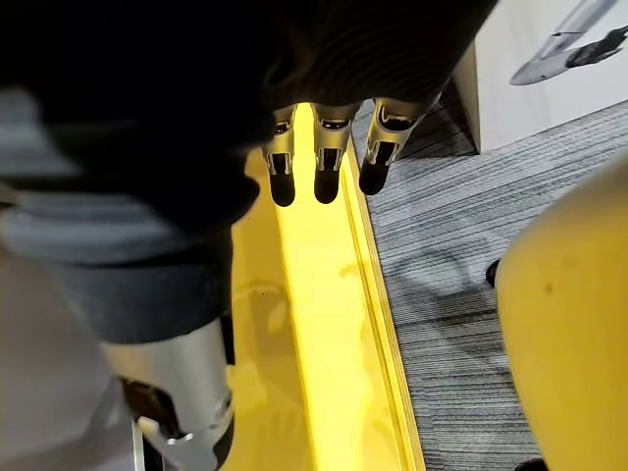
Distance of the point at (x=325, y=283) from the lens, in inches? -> 16.6
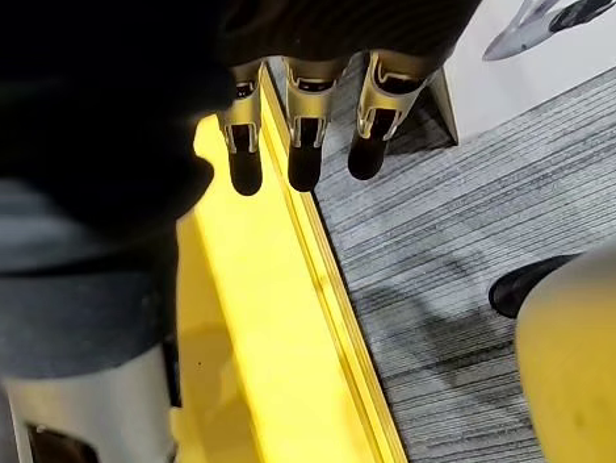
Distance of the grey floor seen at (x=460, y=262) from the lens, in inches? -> 21.2
